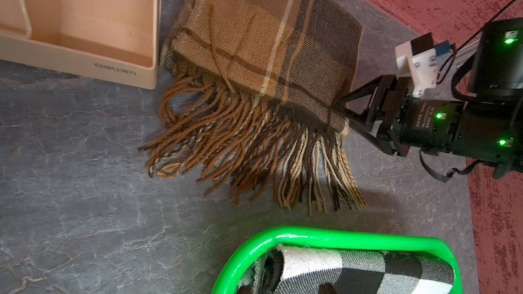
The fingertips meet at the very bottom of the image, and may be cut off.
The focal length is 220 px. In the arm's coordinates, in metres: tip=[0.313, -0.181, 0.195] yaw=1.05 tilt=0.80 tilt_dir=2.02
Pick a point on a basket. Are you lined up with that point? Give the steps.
Basket: pixel (299, 236)
Where the gripper would land if lowered vertically: (229, 255)
Offset right in the image ≈ 0.064 m
Offset up in the image ≈ 0.010 m
Image right, in the arm's axes = (cos(yaw), sin(yaw)) = (cos(1.05), sin(1.05)) = (0.498, 0.867)
Image up, in the arm's axes = (-sin(yaw), cos(yaw)) = (-0.867, 0.498)
Move = offset right × image right + offset up × image up = 0.064 × (0.498, 0.867) + 0.010 × (-0.867, 0.498) = (0.023, 0.060) m
New position = tip + move = (0.313, -0.181) + (0.023, 0.060) = (0.336, -0.121) m
Distance to move = √(0.023² + 0.060²) = 0.064 m
Lined up (within 0.02 m)? 0.064 ≥ 0.02, so no
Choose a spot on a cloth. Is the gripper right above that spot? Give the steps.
Cloth: pixel (261, 48)
Where the gripper would land if lowered vertically: (229, 255)
Offset right in the image ≈ 0.049 m
Offset up in the image ≈ 0.232 m
Image right, in the arm's axes = (cos(yaw), sin(yaw)) = (cos(1.05), sin(1.05)) = (0.498, 0.867)
Image up, in the arm's axes = (-sin(yaw), cos(yaw)) = (-0.867, 0.498)
Move = offset right × image right + offset up × image up = 0.049 × (0.498, 0.867) + 0.232 × (-0.867, 0.498) = (-0.177, 0.158) m
New position = tip + move = (0.313, -0.181) + (-0.177, 0.158) = (0.136, -0.023) m
Distance to move = √((-0.177)² + 0.158²) = 0.237 m
Lined up (within 0.02 m)? 0.237 ≥ 0.02, so no
